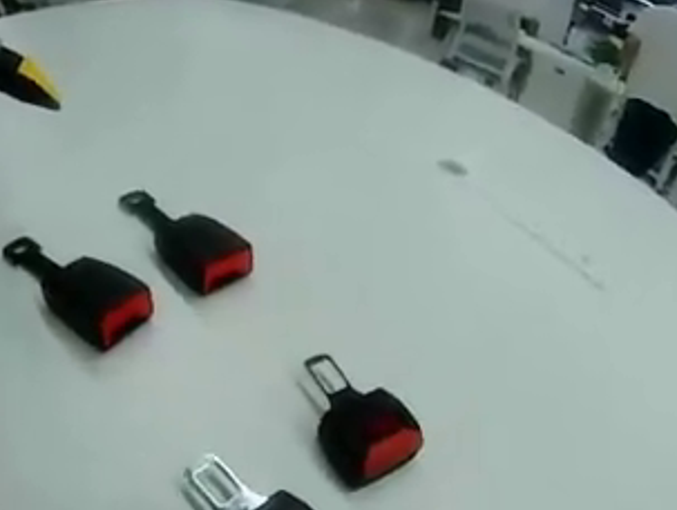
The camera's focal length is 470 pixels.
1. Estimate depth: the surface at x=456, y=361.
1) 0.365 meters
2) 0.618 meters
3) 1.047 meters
1)
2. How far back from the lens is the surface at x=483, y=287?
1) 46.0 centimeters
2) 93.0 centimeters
1)
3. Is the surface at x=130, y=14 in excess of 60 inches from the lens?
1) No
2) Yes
1)
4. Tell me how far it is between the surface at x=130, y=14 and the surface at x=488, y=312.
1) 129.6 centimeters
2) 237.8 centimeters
1)
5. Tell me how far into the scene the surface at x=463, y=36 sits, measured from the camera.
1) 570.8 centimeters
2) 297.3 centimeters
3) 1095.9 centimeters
2)
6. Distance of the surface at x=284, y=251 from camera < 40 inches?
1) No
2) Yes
2)
